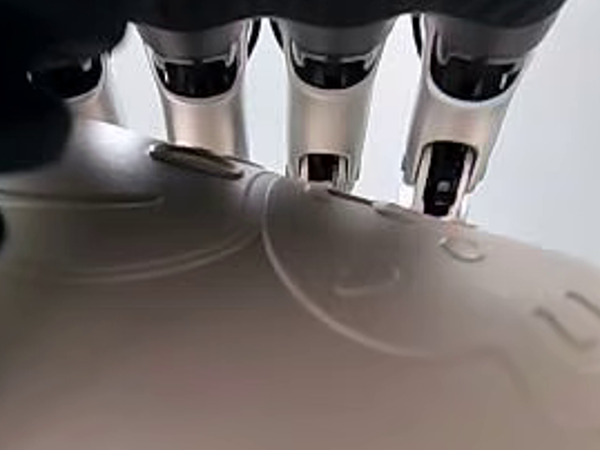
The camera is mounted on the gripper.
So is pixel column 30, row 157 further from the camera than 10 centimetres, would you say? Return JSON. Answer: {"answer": false}
